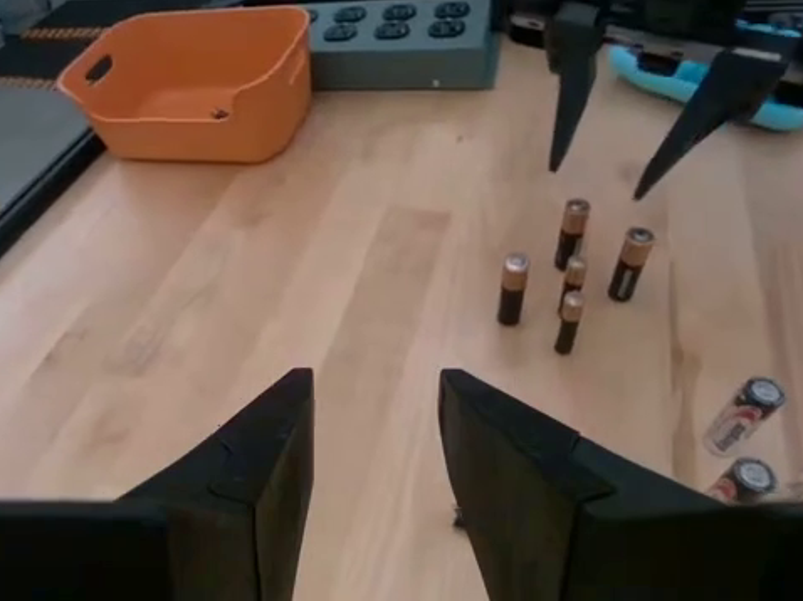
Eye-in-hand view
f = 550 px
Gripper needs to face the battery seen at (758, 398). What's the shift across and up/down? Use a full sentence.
Aiming the tool tip at the battery seen at (758, 398) without moving forward requires 0.166 m right and 0.057 m down.

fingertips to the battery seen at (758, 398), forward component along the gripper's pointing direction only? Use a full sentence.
The gripper's remaining advance to be level with the battery seen at (758, 398) is 0.100 m.

